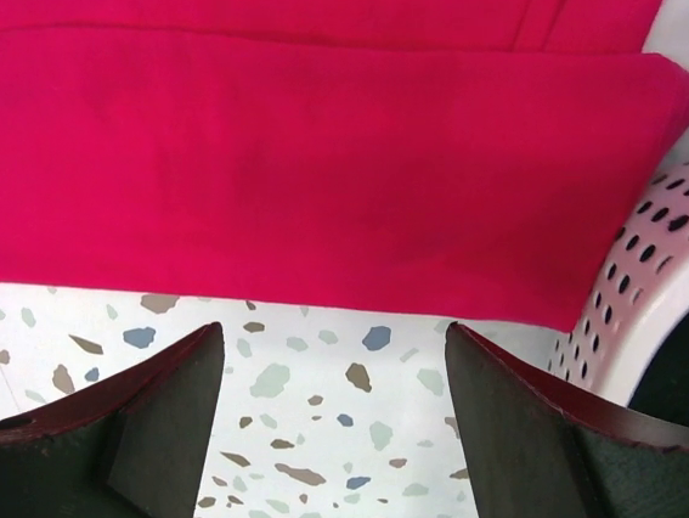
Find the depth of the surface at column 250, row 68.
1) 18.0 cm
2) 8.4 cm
1) 18.0 cm

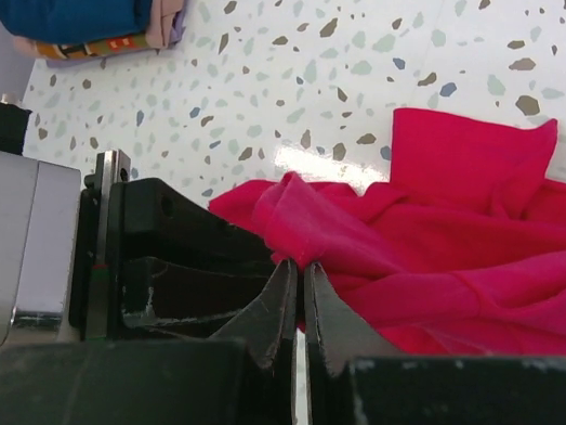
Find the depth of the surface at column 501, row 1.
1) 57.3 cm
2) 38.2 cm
2) 38.2 cm

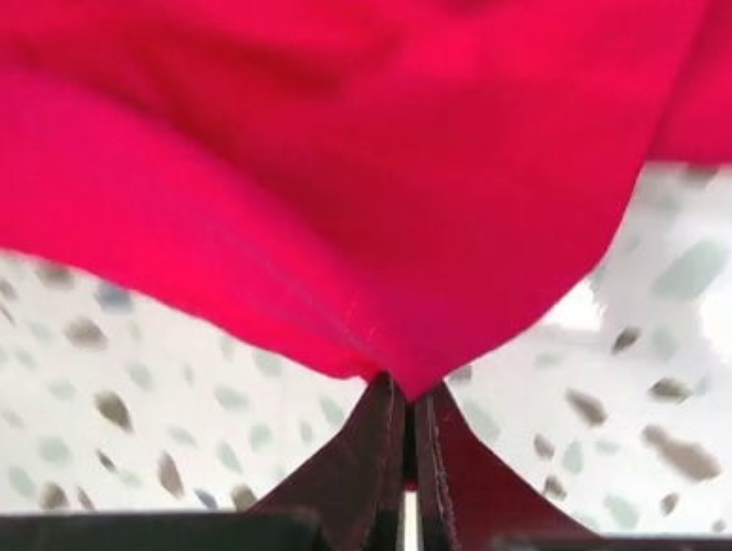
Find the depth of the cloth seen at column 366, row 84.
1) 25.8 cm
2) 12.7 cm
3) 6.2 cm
1) 25.8 cm

